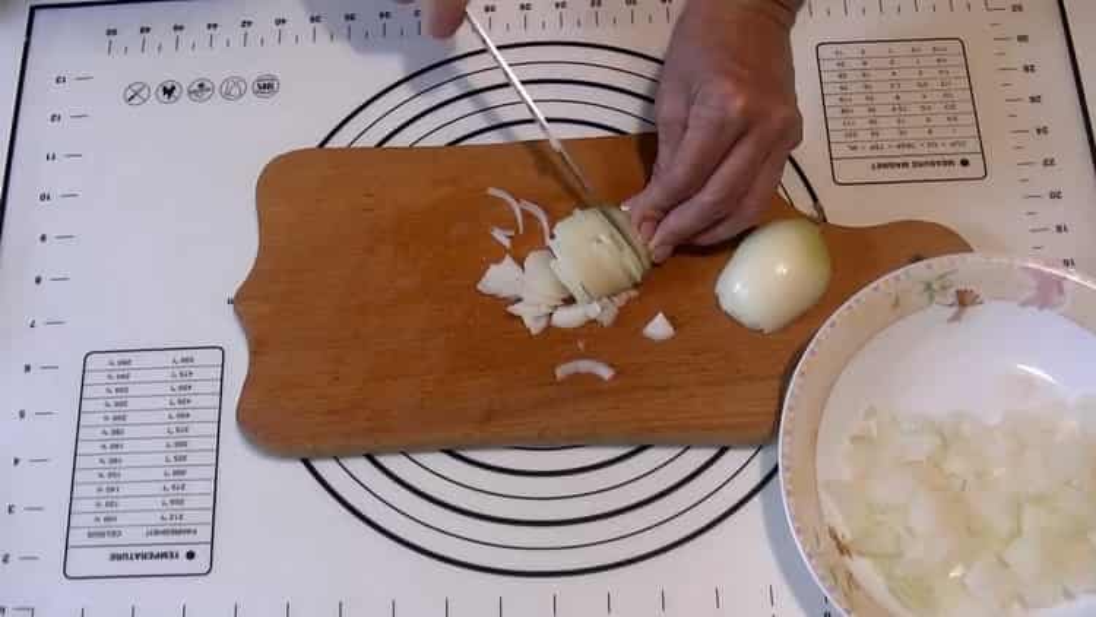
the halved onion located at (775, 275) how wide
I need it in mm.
59 millimeters.
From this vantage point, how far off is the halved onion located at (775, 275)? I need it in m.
0.696 meters.
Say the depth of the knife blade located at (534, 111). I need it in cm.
73.3 centimeters.
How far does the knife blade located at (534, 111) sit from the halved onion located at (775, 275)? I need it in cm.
14.8 centimeters.
